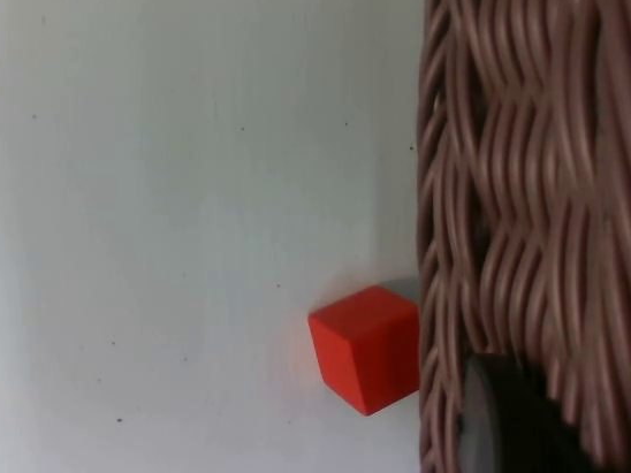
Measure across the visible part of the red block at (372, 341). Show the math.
Actual span ≈ 4.1 cm
Edge pixels: (359, 290), (388, 405)
Apparent span = √((388 - 359)² + (405 - 290)²) = 119 px
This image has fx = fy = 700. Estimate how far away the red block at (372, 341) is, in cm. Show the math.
Depth = focal length × actual span / apparent span = 700 × 4.1 / 119 = 24.1 cm
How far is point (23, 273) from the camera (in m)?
0.209
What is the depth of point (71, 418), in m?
0.222
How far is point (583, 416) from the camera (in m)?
0.113
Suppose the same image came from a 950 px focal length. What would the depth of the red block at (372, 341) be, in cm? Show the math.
Depth = focal length × actual span / apparent span = 950 × 4.1 / 119 = 32.7 cm
